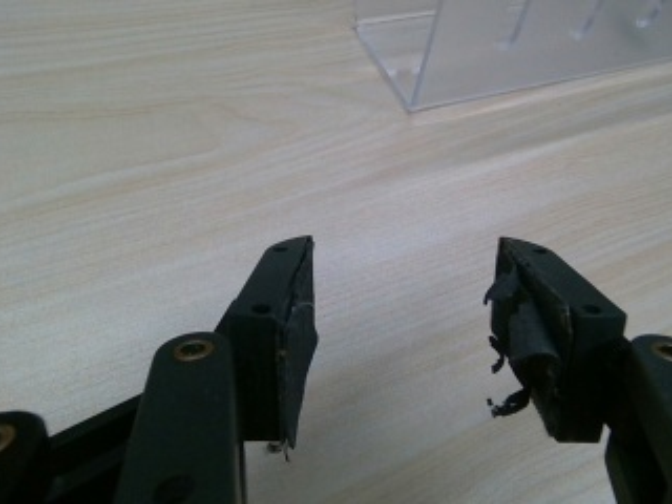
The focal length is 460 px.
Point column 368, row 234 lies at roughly 0.156 metres from the camera.
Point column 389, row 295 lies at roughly 0.144 metres from the camera.
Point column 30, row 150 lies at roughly 0.163 metres from the camera.
